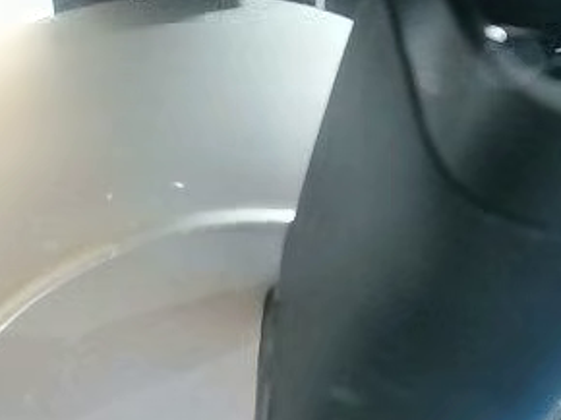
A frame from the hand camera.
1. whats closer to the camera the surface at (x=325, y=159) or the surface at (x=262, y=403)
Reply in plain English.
The surface at (x=325, y=159) is nearer.
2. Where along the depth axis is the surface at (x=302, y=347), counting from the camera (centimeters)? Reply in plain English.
Close to 7.7 centimeters.
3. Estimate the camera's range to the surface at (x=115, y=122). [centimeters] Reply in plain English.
10.5 centimeters.
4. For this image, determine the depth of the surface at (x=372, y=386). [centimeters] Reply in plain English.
7.2 centimeters, roughly.
